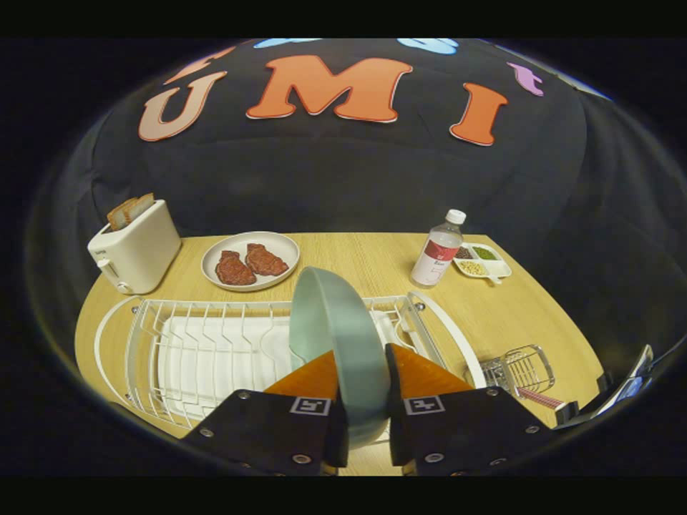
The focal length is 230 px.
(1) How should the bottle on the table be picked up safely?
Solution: Grip it gently around its body and keep it upright so it doesn't tip or spill.
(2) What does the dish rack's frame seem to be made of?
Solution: It seems to be made of white-coated metal wire.
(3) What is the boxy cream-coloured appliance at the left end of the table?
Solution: A toaster
(4) The spot located at x=383, y=261 farther than the dish rack located at x=211, y=344 by?
Solution: 223mm
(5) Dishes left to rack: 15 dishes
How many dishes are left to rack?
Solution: 15 dishes
(6) Guess how far the surface at x=221, y=363 is from the lens.
Solution: 260mm
